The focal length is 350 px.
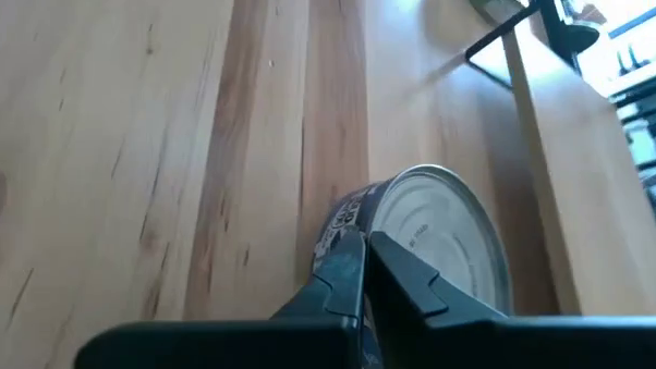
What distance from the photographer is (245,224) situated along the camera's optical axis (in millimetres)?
150

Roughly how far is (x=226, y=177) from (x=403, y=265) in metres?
0.10

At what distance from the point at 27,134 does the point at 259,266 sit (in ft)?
0.30

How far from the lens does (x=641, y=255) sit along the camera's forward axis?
0.28 meters

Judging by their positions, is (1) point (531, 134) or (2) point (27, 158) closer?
(2) point (27, 158)

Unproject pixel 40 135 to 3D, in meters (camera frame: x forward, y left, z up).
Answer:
(0.120, 0.096, 0.016)

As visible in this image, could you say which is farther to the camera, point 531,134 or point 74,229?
point 531,134

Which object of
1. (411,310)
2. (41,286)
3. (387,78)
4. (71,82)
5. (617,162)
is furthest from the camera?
(617,162)

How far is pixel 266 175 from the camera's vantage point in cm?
16.3

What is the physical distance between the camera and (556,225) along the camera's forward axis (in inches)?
8.69

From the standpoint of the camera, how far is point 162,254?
12.9cm

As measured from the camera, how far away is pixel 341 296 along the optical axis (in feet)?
0.21

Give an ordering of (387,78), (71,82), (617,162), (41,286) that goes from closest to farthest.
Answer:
(41,286)
(71,82)
(387,78)
(617,162)

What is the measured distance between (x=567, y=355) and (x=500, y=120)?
0.32 meters

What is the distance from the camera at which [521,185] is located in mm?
300

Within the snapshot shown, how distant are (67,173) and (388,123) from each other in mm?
167

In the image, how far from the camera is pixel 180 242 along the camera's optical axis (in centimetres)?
13.4

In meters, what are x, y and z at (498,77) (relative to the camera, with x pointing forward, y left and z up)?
(0.334, -0.163, 0.102)

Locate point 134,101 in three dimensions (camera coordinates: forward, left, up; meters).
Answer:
(0.140, 0.076, 0.033)

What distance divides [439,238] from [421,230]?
0.01m

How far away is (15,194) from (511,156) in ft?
1.06

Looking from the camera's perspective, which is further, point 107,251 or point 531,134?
point 531,134

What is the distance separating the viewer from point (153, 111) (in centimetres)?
14.3
